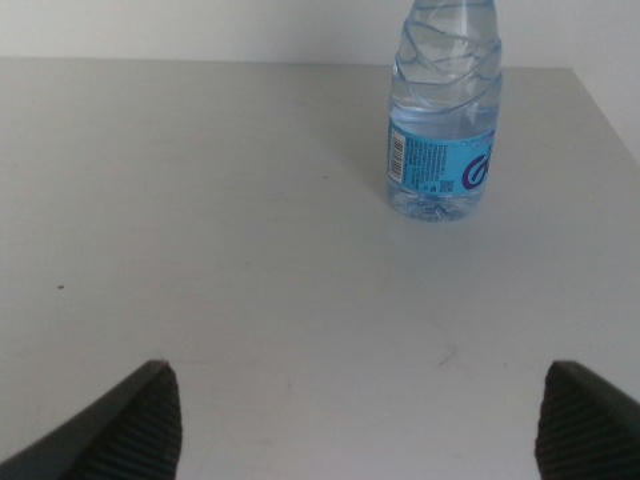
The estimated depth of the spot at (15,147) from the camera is 47.6 cm.
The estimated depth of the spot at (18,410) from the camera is 28.0 cm.
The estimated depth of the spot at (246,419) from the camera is 27.5 cm.
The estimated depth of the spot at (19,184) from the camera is 43.2 cm.
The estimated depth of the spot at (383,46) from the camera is 59.9 cm.
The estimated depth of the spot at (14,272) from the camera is 35.7 cm.
